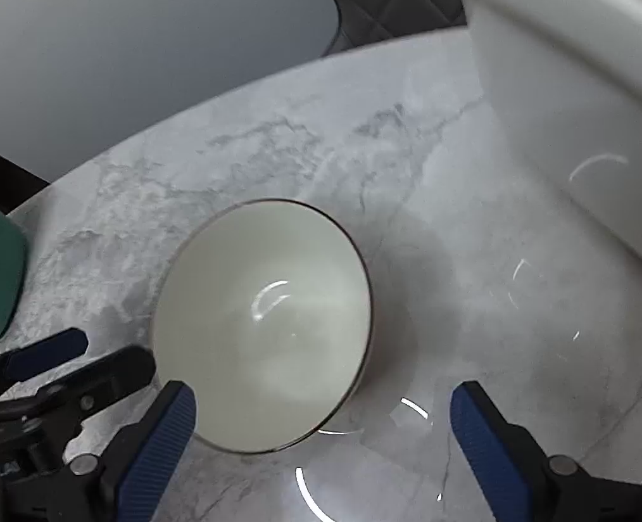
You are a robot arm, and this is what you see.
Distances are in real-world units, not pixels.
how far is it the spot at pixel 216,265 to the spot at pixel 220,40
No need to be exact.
Approx. 632 mm.
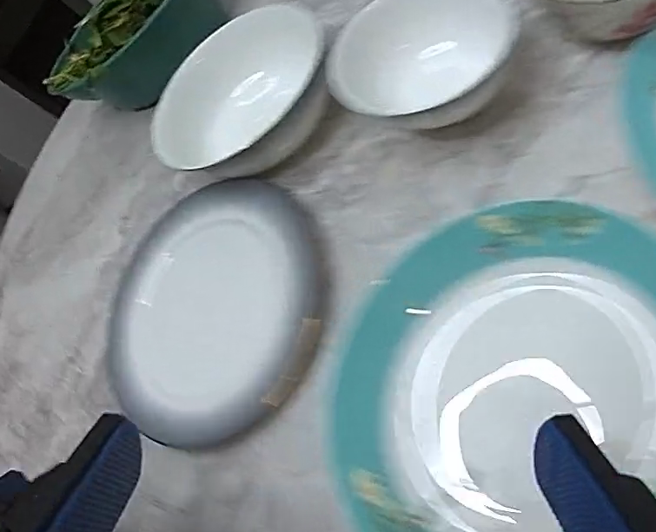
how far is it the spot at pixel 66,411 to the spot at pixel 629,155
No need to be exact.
Approx. 441 mm.
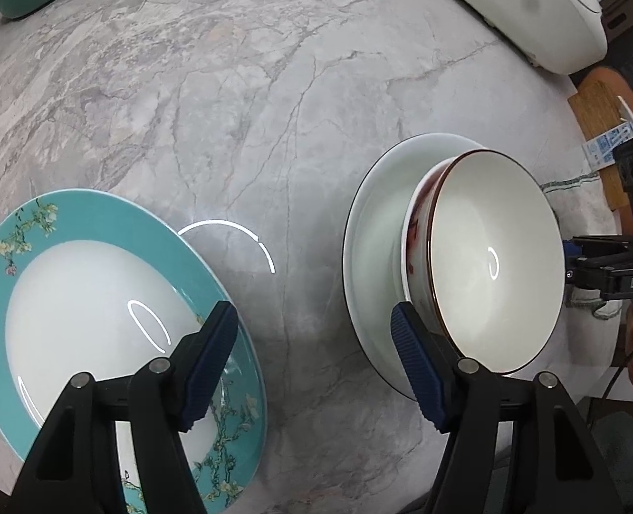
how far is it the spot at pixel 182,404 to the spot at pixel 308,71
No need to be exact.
Approx. 225 mm.
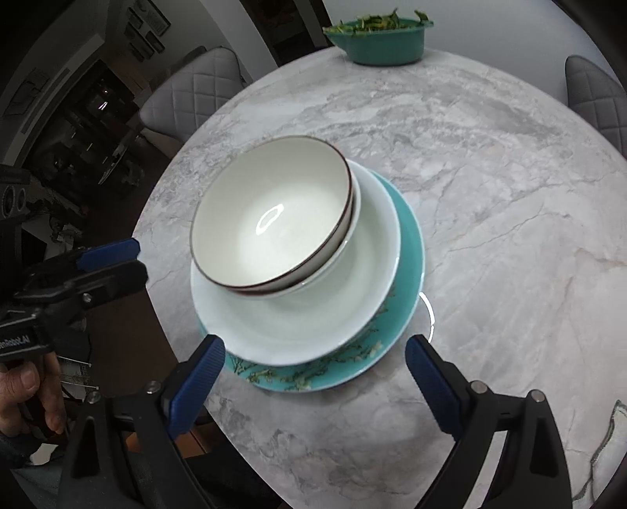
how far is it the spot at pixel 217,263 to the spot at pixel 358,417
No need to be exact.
Approx. 160 mm.
